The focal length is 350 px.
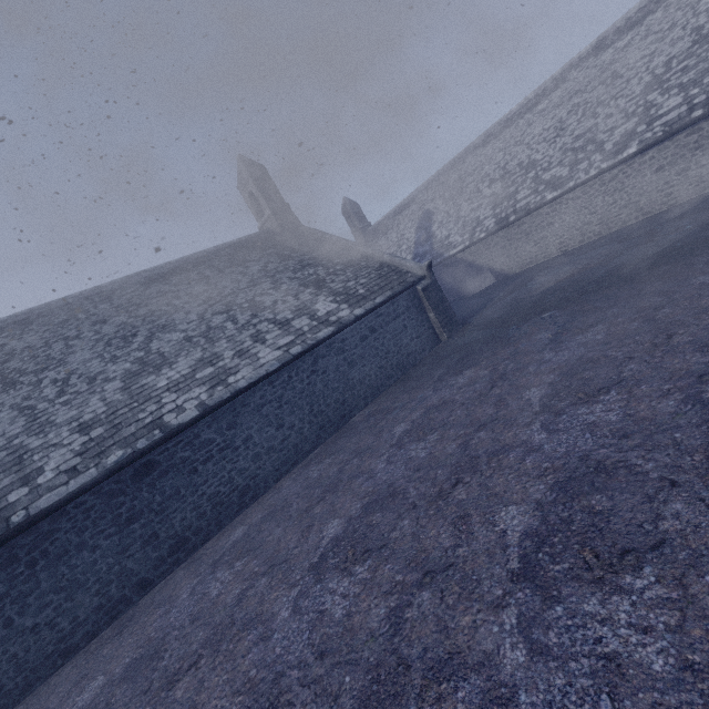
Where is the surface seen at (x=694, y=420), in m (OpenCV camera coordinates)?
(4.20, 0.81, 4.38)

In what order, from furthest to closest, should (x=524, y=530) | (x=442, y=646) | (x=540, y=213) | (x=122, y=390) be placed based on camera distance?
(x=540, y=213)
(x=122, y=390)
(x=524, y=530)
(x=442, y=646)

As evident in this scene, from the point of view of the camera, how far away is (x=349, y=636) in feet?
13.7

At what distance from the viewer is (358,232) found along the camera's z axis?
36219mm

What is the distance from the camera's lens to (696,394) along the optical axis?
475cm

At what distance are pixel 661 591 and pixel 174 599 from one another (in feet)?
26.6

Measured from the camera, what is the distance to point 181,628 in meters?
6.15

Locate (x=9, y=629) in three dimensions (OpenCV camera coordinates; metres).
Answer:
(-6.67, 5.32, 6.86)

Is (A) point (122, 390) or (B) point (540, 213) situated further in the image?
(B) point (540, 213)

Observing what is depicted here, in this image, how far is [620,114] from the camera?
16.6 metres

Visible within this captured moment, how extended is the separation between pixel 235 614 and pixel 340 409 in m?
6.80

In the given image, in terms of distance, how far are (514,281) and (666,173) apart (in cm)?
727

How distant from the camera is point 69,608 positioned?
7371 mm

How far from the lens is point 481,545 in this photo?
4363 mm

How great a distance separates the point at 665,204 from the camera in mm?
15711

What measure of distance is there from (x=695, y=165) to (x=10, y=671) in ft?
85.1

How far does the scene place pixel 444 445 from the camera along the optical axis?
7070 mm

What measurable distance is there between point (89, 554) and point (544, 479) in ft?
30.3

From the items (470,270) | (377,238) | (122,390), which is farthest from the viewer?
(377,238)

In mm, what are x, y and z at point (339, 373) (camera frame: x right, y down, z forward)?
(-514, 667, 12188)

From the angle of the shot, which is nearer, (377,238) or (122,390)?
(122,390)

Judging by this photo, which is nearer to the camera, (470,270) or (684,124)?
(684,124)

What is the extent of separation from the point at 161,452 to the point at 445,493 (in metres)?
7.04
